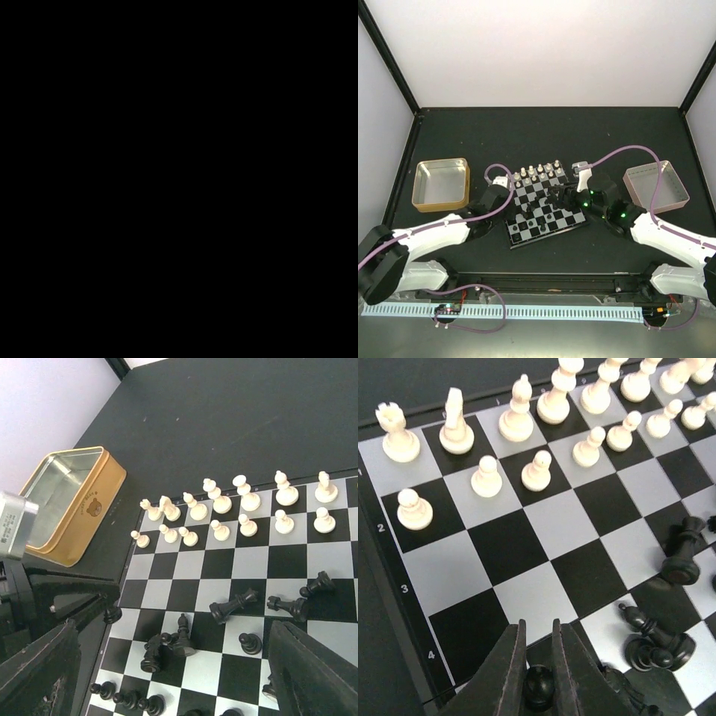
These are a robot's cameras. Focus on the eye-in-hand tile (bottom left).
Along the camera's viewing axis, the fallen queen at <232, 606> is 240 millimeters out.
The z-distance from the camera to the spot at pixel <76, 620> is 234 millimeters.
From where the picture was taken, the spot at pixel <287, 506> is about 276 millimeters away.
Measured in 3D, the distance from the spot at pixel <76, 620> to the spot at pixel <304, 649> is 202 millimeters.
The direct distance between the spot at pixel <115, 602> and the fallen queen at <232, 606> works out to 140 millimeters.
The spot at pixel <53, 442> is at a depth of 677 millimeters.
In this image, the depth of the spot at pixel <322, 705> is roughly 65 millimeters.
